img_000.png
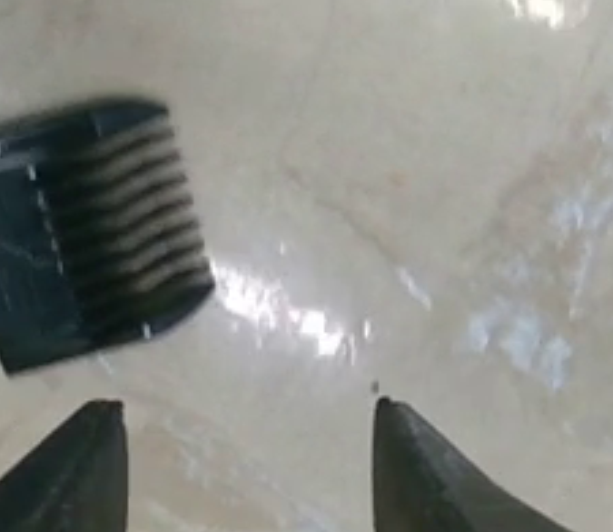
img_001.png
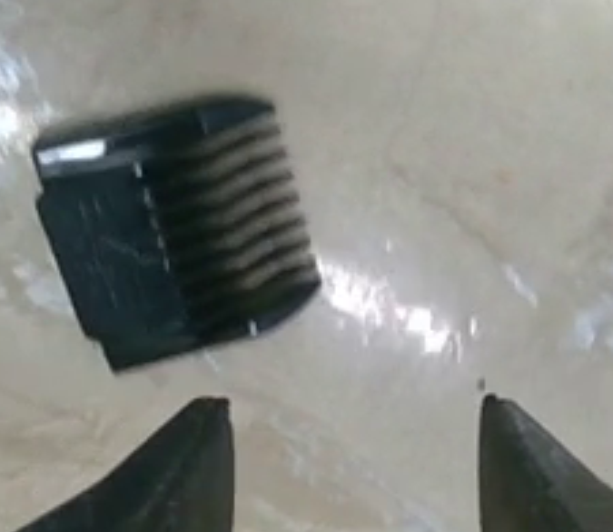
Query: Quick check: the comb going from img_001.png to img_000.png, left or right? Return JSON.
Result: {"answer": "left"}
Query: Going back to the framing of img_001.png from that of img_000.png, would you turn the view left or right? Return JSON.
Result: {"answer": "left"}
